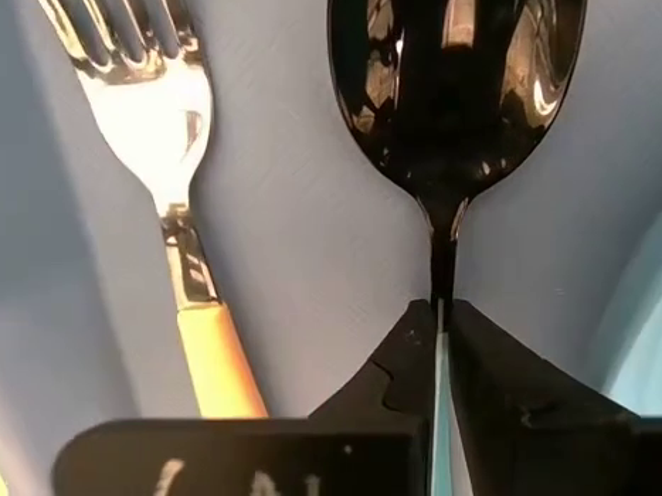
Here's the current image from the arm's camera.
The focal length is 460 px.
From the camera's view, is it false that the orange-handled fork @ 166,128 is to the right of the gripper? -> yes
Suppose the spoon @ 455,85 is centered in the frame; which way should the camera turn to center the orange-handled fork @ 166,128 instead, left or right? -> left
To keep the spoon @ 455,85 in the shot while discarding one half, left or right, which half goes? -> left
